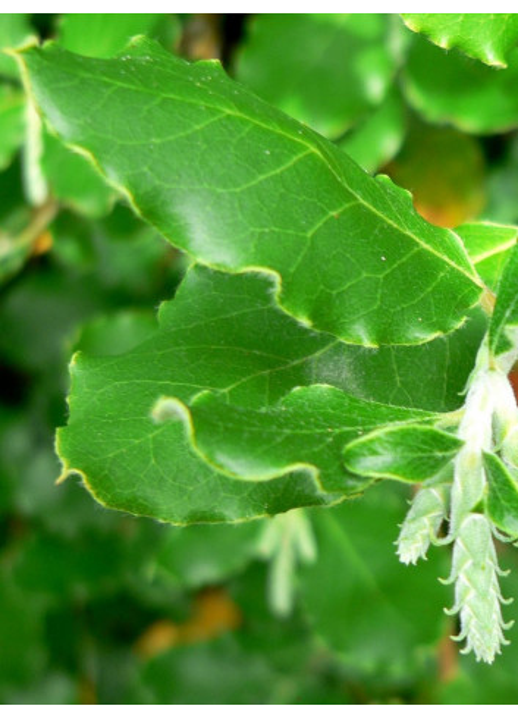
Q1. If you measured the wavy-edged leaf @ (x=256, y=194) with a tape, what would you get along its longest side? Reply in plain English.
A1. The overall length of the wavy-edged leaf @ (x=256, y=194) works out to 6.7 cm.

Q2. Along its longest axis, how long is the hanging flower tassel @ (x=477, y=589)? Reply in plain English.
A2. The real-world length of the hanging flower tassel @ (x=477, y=589) comes to approximately 1.9 cm.

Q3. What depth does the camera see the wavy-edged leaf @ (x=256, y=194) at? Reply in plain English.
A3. Relative to the camera, the wavy-edged leaf @ (x=256, y=194) sits at a depth of 20.3 cm.

